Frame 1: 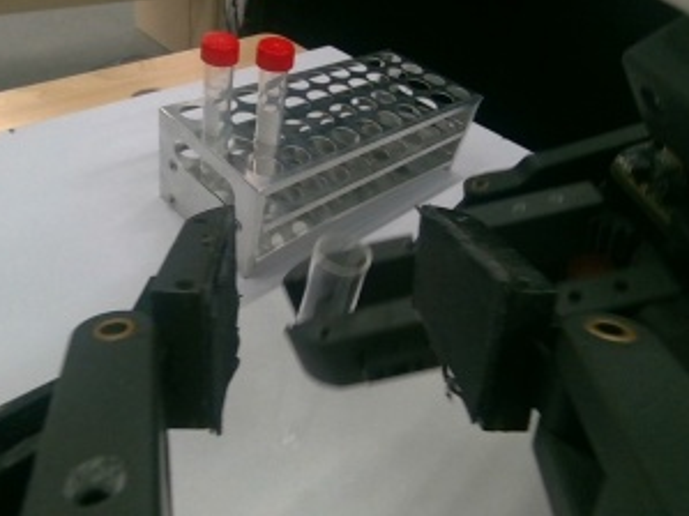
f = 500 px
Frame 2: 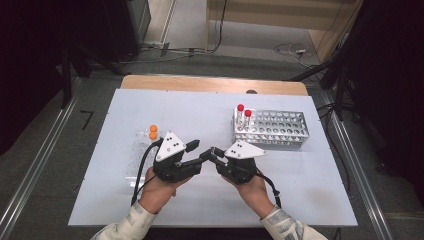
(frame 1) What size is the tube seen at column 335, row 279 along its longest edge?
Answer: About 24 mm.
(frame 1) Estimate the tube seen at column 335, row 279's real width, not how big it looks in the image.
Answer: Close to 15 mm.
